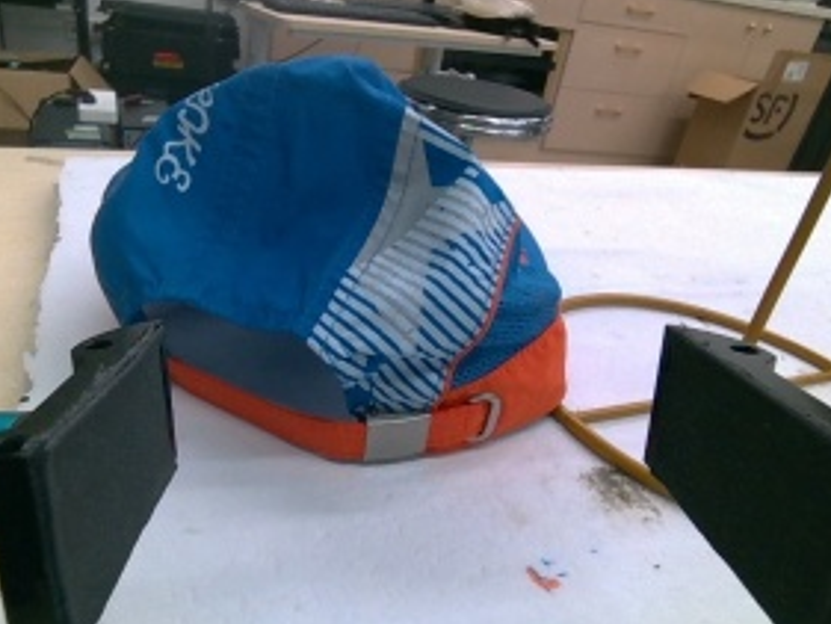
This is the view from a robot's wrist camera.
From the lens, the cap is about 7.7 inches away.
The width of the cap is 5.9 inches.
